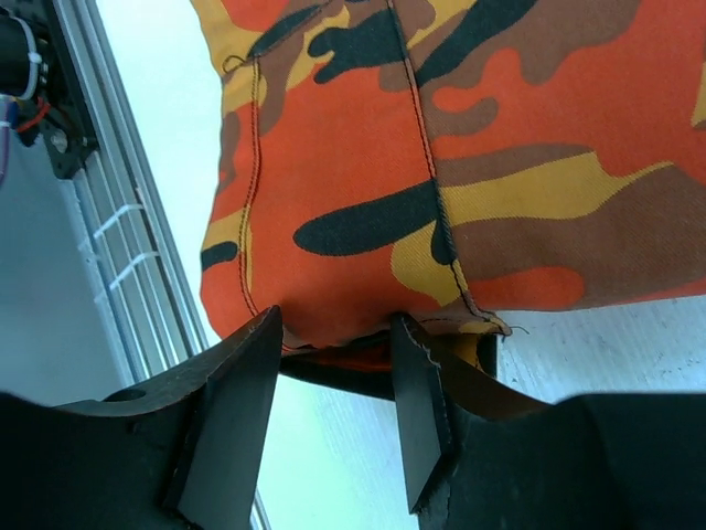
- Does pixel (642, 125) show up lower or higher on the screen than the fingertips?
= higher
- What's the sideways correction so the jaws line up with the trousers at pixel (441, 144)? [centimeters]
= right: 3
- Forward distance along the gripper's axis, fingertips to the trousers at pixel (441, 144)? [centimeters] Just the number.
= 4
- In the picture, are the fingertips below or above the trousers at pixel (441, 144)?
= below
